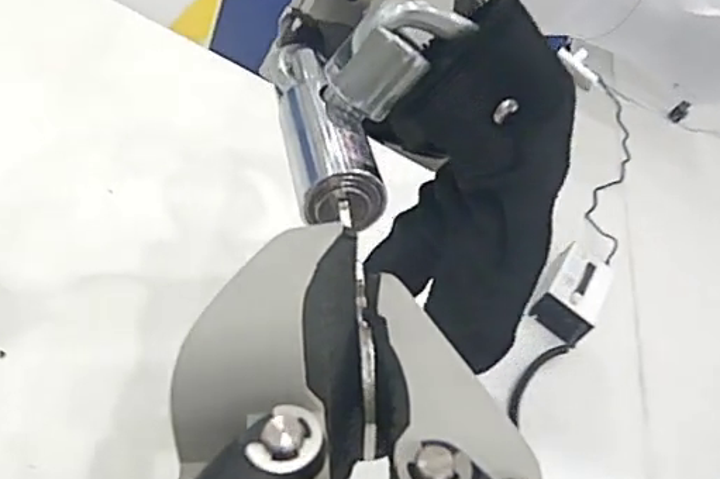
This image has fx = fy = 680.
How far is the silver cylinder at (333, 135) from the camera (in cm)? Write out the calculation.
True size ≈ 1.8 cm
Edge pixels: (286, 147), (363, 129)
Size in pixels = √((363 - 286)² + (147 - 129)²) = 79 px
Distance from the camera = focal length × true size / size in pixels = 680 × 1.8 / 79 = 15.5 cm
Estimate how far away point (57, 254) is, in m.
0.448
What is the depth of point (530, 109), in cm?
16.2
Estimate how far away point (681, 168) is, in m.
2.286
